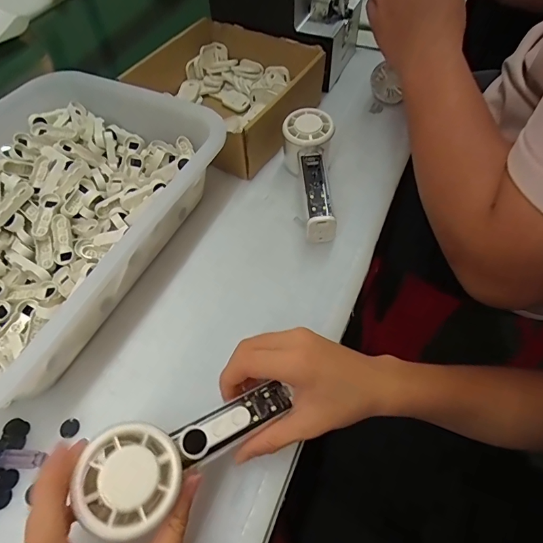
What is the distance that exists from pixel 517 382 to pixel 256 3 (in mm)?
519

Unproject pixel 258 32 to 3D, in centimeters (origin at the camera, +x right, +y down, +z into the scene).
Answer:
(-1.8, -31.9, 51.7)

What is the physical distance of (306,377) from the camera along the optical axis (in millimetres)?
261

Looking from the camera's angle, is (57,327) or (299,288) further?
(299,288)

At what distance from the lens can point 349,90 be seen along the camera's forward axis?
20.79 inches

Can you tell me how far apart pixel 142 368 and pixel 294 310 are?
146 mm

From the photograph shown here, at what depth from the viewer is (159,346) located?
35.6cm

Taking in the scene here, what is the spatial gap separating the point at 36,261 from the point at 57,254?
19 millimetres

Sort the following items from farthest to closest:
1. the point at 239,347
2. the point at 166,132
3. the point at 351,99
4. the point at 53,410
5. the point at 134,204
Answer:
the point at 351,99, the point at 166,132, the point at 134,204, the point at 53,410, the point at 239,347

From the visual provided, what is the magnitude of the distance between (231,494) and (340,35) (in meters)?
0.552

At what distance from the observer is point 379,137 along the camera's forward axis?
52.8 cm

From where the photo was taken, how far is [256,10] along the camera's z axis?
0.498 m

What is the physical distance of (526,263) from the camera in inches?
11.31

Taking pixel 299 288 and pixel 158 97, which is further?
pixel 158 97

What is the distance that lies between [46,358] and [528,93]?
496 mm

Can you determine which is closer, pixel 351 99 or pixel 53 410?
pixel 53 410

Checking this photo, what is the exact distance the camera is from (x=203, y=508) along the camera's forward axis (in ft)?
0.910

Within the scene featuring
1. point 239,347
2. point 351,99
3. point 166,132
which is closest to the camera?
point 239,347

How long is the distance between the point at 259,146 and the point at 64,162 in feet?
0.715

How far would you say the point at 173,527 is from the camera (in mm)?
226

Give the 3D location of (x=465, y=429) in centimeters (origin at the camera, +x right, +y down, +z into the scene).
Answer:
(16.6, 13.5, 33.0)

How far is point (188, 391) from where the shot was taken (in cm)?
32.4

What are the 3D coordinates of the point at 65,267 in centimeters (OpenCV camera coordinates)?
(-19.8, -0.4, 37.1)
